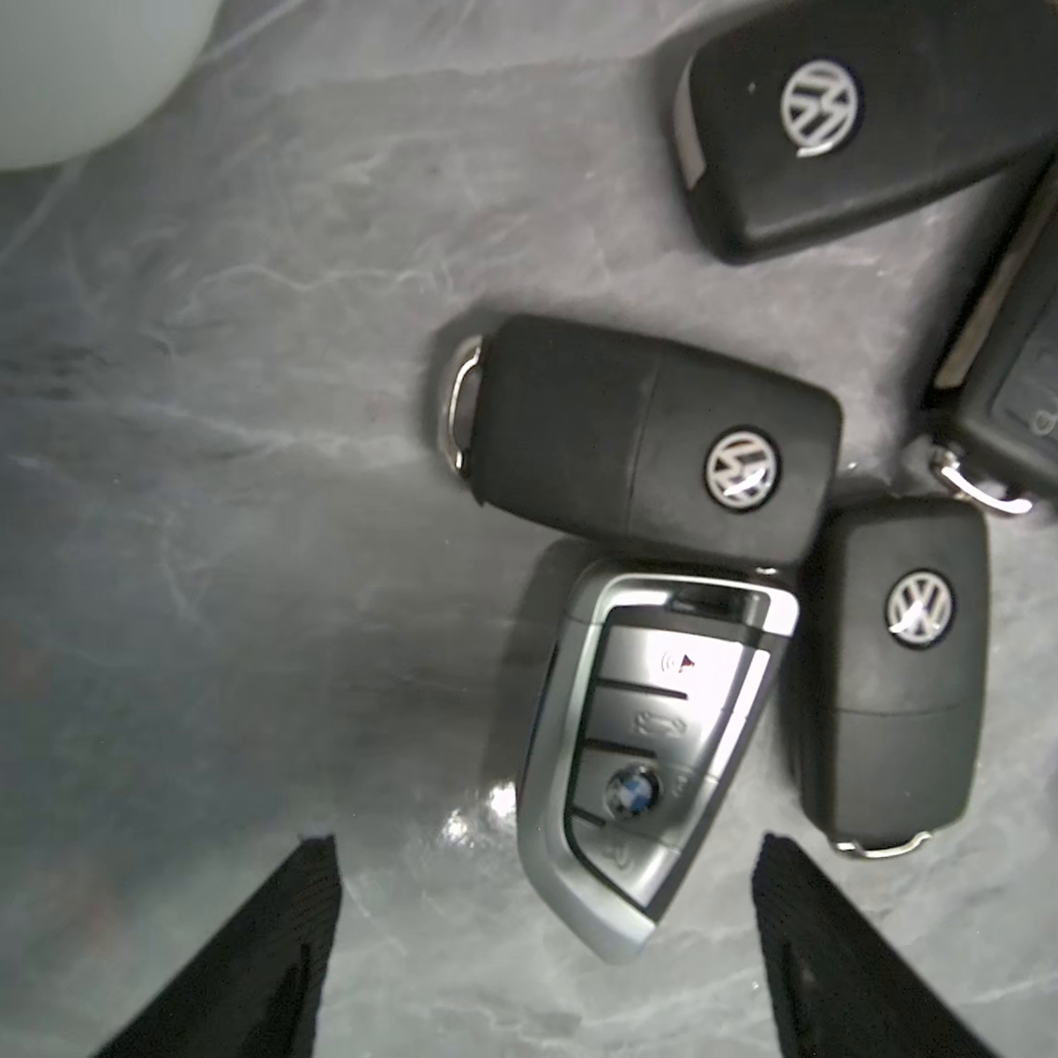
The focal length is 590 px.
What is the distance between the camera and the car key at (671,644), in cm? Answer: Its depth is about 10.4 cm.
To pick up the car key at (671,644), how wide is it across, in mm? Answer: Approximately 36 mm.
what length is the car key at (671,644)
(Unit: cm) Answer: Looks like 6.4 cm.
